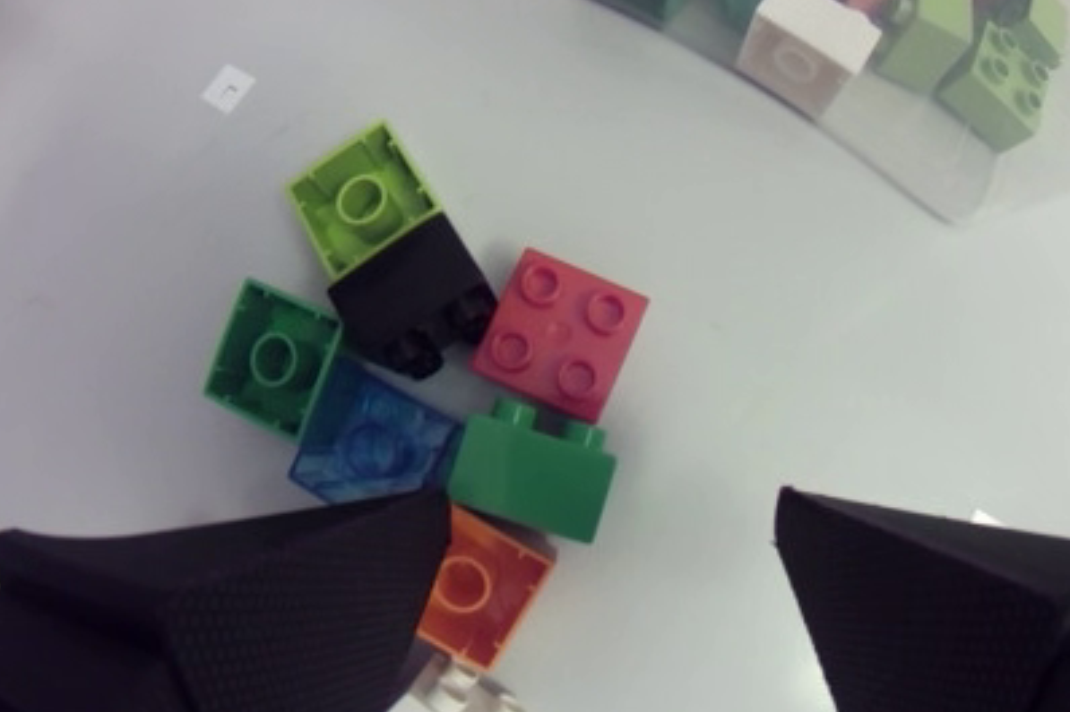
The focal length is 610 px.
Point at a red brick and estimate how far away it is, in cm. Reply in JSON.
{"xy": [565, 331], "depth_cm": 13.6}
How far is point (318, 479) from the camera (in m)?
0.125
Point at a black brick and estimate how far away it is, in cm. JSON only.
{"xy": [409, 296], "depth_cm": 12.3}
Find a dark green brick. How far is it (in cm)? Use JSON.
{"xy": [533, 474], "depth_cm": 12.0}
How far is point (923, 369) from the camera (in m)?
0.162
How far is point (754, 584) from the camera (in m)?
0.149
